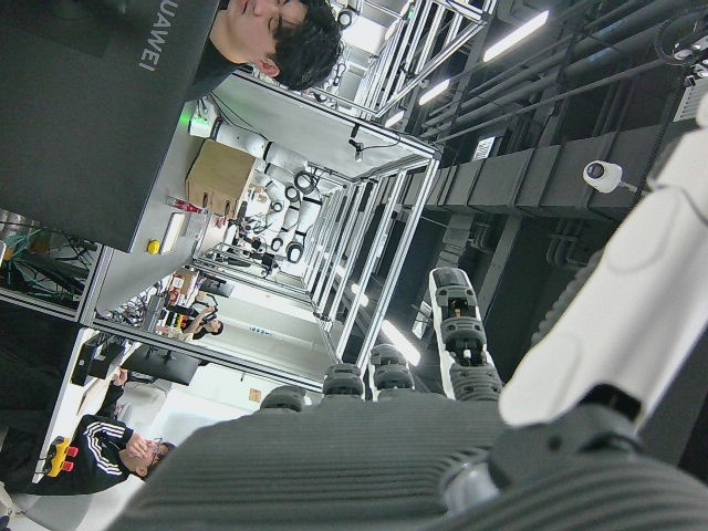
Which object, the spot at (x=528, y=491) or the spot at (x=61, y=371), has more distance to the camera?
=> spot at (x=61, y=371)
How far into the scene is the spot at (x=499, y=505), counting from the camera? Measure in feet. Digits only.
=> 0.2
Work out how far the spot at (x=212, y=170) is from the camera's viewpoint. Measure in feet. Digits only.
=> 10.0
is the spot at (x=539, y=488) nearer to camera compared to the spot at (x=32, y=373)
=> yes
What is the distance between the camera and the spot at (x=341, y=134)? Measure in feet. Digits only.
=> 7.7
